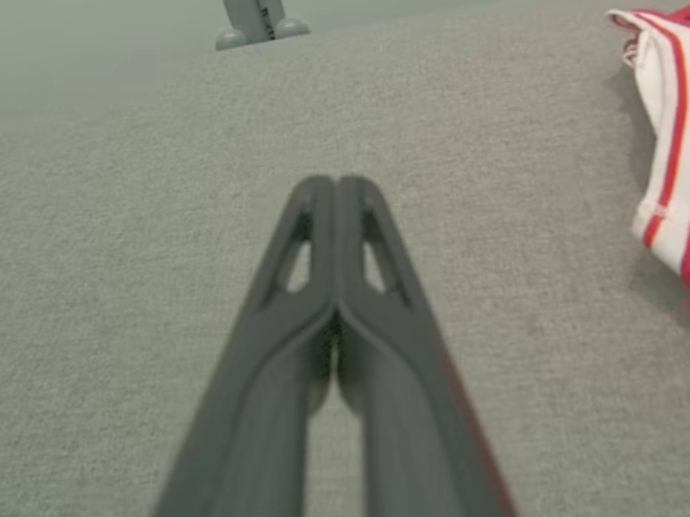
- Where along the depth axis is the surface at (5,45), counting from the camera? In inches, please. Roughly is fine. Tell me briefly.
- Its depth is about 33 inches.
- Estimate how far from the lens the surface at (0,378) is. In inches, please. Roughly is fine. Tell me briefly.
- 11 inches, roughly.
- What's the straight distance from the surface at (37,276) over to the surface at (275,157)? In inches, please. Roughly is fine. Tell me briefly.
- ~5 inches
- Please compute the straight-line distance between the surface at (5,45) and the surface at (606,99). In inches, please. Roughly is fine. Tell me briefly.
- 30 inches or so.
